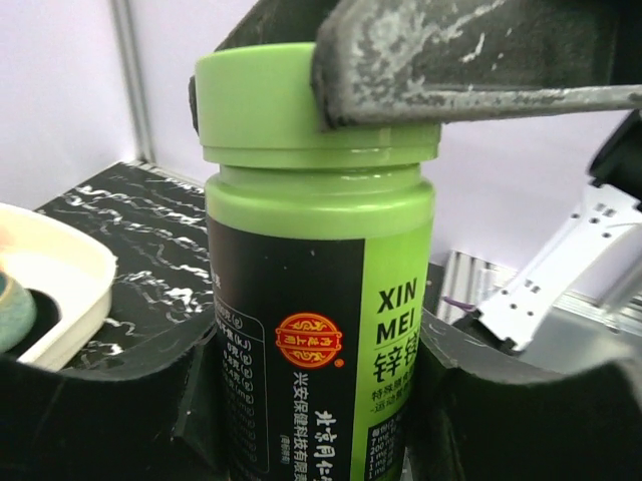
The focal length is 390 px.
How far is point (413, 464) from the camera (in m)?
0.104
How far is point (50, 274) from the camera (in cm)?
57.8
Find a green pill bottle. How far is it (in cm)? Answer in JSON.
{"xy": [319, 217], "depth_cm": 6.7}
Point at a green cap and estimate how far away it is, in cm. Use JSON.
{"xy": [257, 112], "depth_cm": 6.5}
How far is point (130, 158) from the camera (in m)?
0.891
